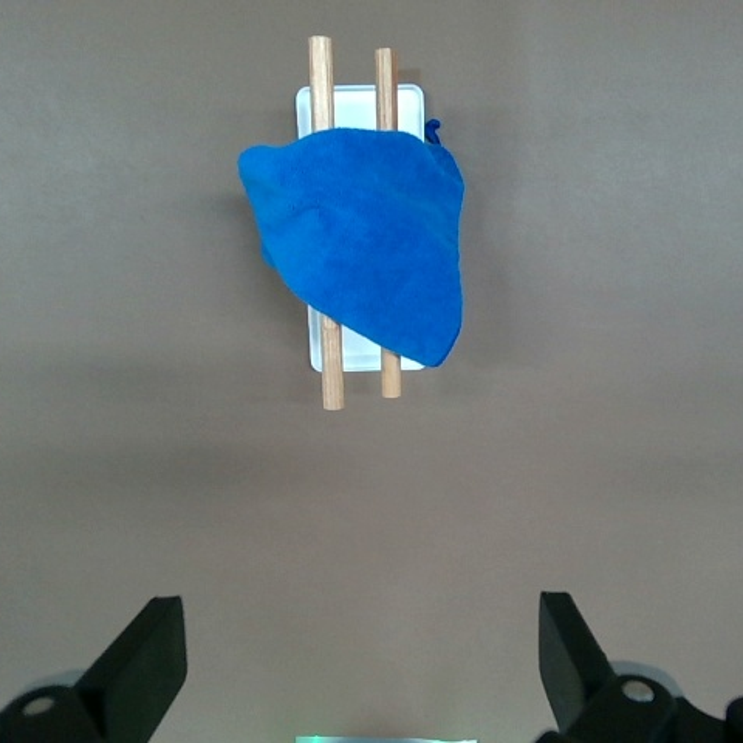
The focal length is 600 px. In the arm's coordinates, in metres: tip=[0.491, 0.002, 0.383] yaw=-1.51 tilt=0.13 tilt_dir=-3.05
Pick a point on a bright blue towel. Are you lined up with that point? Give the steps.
Bright blue towel: at (355, 205)
Spot straight below the gripper: (386, 375)
Gap right in the picture: about -0.016 m
Gap up in the picture: about 0.121 m
Picture right, in the arm's axes = (cos(yaw), sin(yaw)) = (cos(-1.51), sin(-1.51)) = (0.061, -0.998)
Picture up, in the arm's axes = (-sin(yaw), cos(yaw)) = (0.998, 0.061)
Move = gap right * picture right + gap up * picture up = -0.016 * (0.061, -0.998) + 0.121 * (0.998, 0.061) = (0.120, 0.023) m
Target = tip + move = (0.491, 0.002) + (0.120, 0.023) = (0.611, 0.025) m
Distance to move = sqrt(0.120^2 + 0.023^2) = 0.122 m
Lined up (within 0.02 m)? 0.122 >= 0.02, so no
